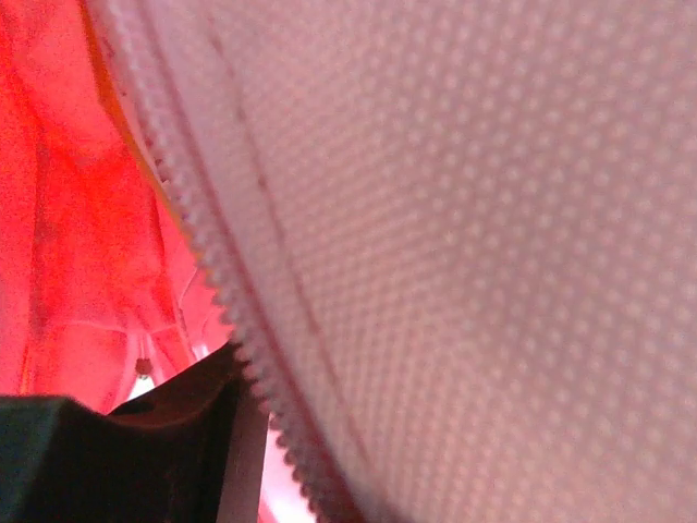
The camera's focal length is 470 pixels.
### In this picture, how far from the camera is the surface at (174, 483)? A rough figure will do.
5 centimetres

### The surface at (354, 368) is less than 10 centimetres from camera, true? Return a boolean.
True

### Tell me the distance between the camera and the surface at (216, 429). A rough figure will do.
6 centimetres

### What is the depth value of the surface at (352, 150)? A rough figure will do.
6 centimetres

